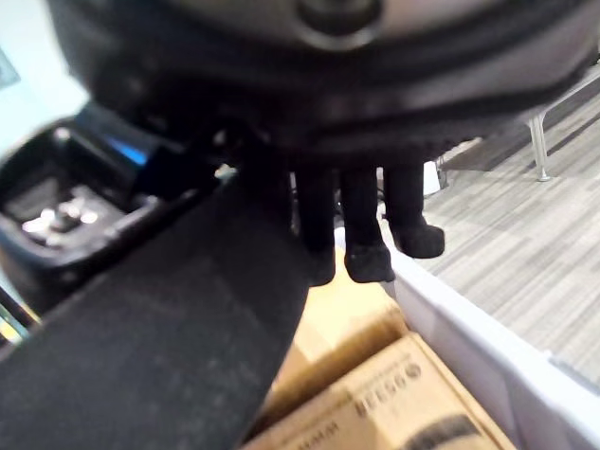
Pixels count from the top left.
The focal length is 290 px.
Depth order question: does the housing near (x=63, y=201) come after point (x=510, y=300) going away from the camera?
nope

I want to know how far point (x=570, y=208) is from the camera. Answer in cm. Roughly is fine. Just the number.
100

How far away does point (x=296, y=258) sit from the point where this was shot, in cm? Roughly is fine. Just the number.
8

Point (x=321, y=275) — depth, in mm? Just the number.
109

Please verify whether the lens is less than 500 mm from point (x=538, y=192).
nope

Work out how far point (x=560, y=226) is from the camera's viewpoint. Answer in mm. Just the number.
950

